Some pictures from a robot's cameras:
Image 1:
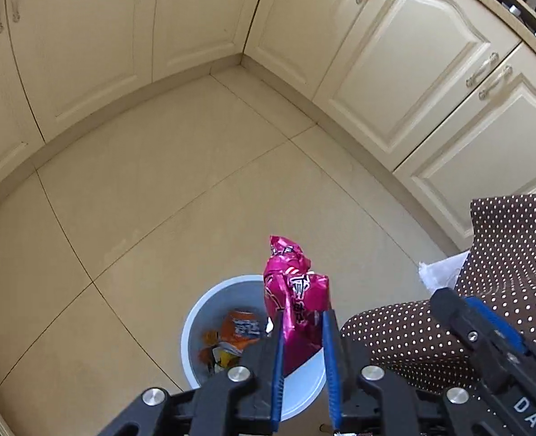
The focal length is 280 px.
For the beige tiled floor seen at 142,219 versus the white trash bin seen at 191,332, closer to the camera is the white trash bin.
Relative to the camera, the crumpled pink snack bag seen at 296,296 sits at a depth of 12.4 centimeters.
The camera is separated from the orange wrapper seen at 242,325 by 56.8 centimeters.
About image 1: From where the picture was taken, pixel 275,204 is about 83.8 centimeters away.
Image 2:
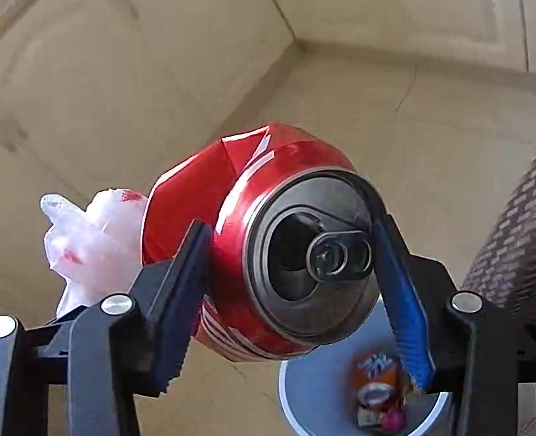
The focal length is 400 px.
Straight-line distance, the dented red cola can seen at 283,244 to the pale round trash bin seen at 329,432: 56.1 centimeters.
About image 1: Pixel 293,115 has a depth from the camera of 105.3 centimeters.
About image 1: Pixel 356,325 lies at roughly 38.4 centimeters from the camera.
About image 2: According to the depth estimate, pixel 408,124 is 100.6 centimeters from the camera.
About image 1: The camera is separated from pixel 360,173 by 99.8 centimeters.
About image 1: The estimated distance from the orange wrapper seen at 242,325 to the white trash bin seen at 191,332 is 18.7 centimeters.
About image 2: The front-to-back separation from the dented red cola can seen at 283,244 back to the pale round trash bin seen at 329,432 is 44.6 centimeters.
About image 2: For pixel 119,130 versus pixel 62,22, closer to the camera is pixel 62,22.
